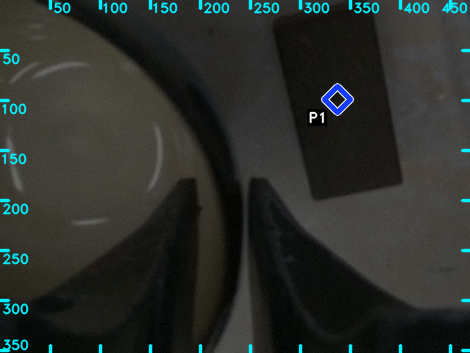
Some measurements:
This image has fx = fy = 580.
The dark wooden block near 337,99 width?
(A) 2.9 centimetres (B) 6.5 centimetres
(A)
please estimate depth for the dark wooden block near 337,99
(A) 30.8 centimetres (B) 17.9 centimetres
(B)
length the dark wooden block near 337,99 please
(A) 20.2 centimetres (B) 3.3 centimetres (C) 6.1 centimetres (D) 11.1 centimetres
(C)
